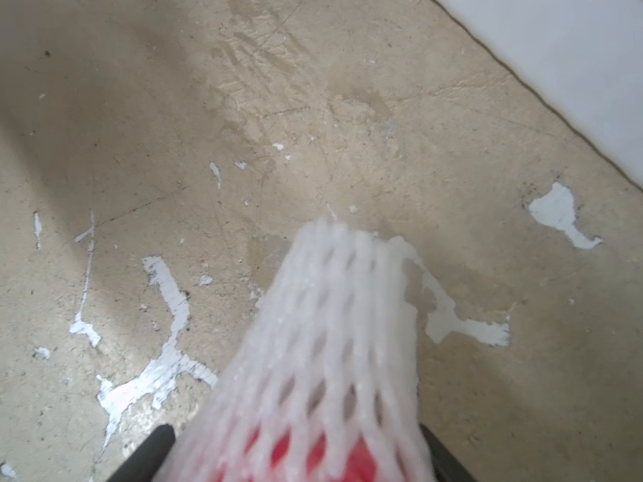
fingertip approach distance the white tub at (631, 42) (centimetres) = 7
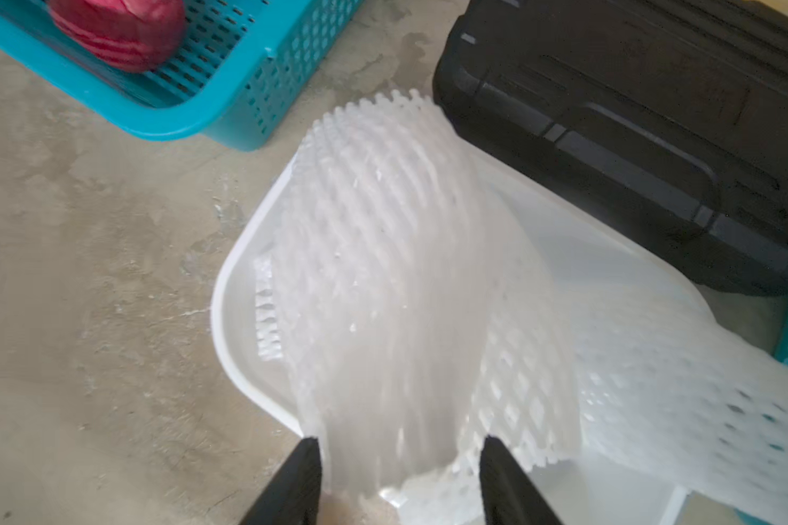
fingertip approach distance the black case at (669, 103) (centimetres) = 15
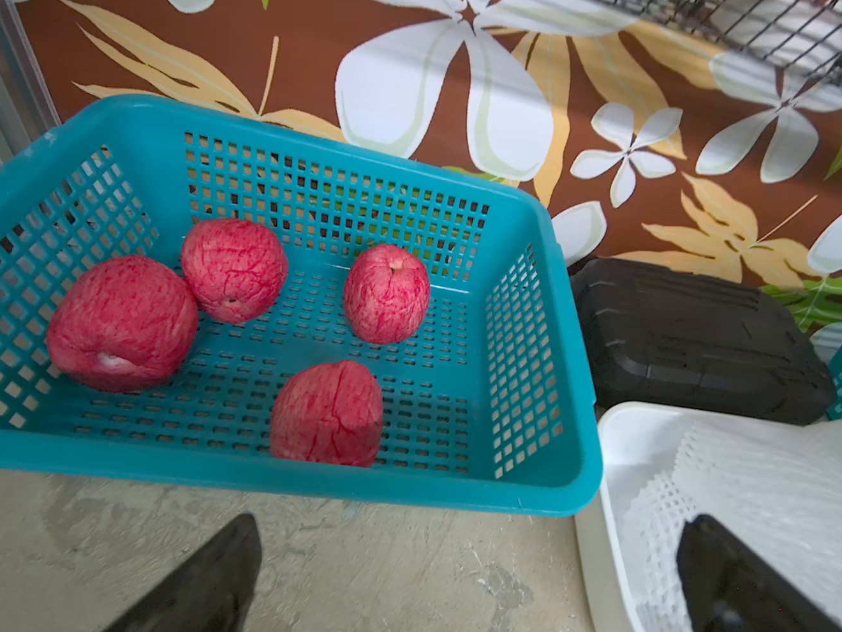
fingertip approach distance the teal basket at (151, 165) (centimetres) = 28
